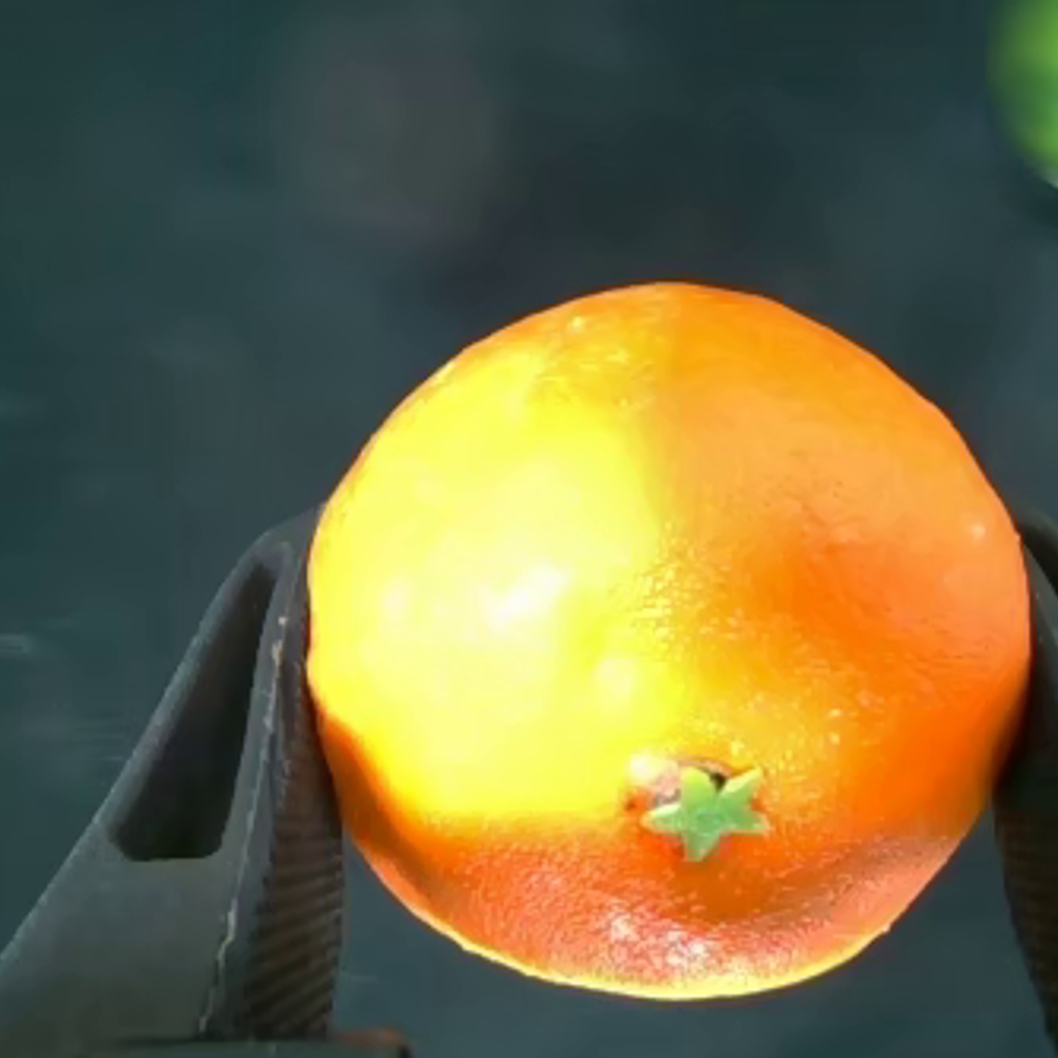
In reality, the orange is 6.3 centimetres wide.
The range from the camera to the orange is 7.5 centimetres.
